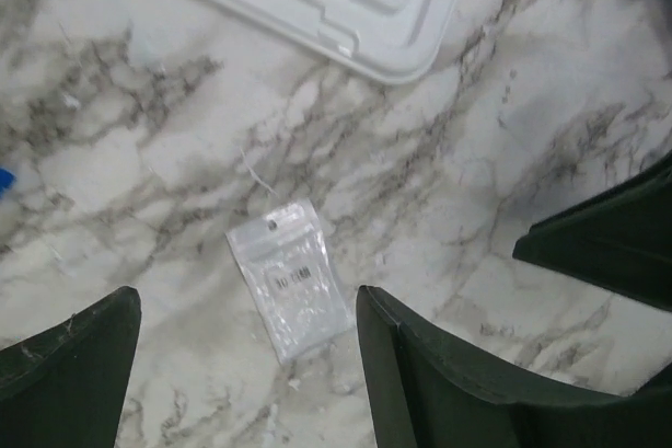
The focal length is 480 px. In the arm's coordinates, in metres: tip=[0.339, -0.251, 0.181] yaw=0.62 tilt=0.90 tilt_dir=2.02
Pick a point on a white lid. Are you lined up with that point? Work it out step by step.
White lid: pixel (367, 14)
Where the gripper would land if lowered straight down: (207, 269)
Error right in the picture: about 0.097 m
Error up in the picture: about 0.160 m
Picture right, in the arm's axes = (cos(yaw), sin(yaw)) = (cos(0.62), sin(0.62)) = (0.814, 0.581)
Picture up, in the arm's axes = (-sin(yaw), cos(yaw)) = (-0.581, 0.814)
Move = error right * picture right + error up * picture up = 0.097 * (0.814, 0.581) + 0.160 * (-0.581, 0.814) = (-0.014, 0.187) m
Goal = tip + move = (0.339, -0.251) + (-0.014, 0.187) = (0.325, -0.064) m
Distance to move = sqrt((-0.014)^2 + 0.187^2) = 0.188 m
Lined up (within 0.02 m)? 0.188 >= 0.02, so no
